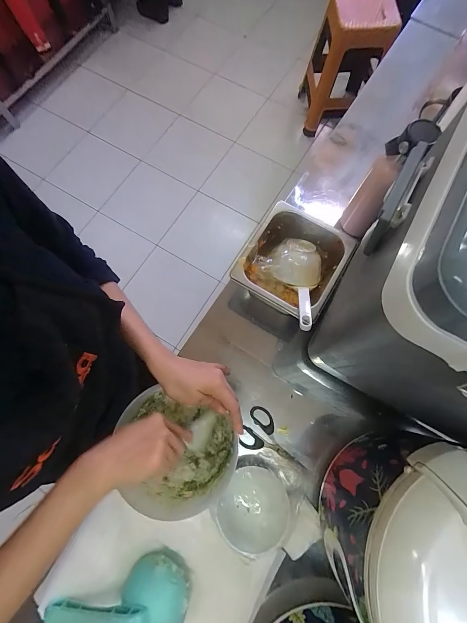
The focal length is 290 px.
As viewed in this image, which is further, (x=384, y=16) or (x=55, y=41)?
(x=55, y=41)

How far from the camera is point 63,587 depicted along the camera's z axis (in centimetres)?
43.5

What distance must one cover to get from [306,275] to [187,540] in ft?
1.530

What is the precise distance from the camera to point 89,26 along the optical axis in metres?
1.964

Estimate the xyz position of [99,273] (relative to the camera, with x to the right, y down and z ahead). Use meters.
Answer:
(-0.192, -0.054, 0.409)

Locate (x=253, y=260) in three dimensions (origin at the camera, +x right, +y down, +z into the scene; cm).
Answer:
(3.4, -8.7, 48.1)

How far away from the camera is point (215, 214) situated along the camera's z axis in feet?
5.606

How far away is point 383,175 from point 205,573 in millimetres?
683

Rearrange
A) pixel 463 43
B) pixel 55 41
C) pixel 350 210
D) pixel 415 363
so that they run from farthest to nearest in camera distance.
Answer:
pixel 55 41 → pixel 463 43 → pixel 350 210 → pixel 415 363

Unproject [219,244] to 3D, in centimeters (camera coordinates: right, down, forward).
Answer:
(-8.5, -41.6, 176.3)

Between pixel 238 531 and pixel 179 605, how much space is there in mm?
113

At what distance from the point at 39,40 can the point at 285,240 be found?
94.48 inches

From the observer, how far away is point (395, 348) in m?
0.459

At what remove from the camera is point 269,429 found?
0.502 metres

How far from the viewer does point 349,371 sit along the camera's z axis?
0.499 m

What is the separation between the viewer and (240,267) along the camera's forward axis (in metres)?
0.468

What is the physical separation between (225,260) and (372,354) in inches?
54.42

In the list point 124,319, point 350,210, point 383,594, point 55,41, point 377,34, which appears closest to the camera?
point 383,594

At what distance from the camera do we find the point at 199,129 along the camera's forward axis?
1828 millimetres

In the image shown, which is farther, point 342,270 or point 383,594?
point 342,270

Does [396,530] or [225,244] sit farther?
[225,244]

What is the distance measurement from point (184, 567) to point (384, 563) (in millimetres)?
299

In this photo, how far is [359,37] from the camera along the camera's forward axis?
1306mm
